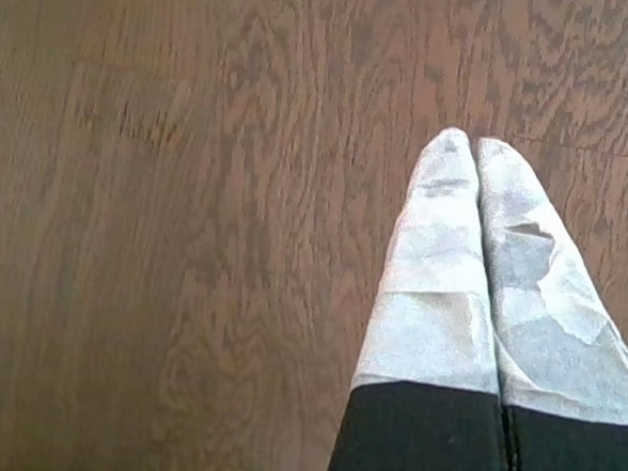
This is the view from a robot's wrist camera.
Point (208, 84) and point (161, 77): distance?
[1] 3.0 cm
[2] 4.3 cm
2
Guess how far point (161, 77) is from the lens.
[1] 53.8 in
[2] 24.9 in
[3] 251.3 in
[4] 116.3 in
2
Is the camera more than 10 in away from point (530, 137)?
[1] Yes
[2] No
1
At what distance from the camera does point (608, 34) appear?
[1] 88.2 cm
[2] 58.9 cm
2
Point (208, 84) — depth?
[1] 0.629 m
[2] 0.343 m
1
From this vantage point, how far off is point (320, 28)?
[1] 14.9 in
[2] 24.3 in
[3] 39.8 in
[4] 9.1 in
2
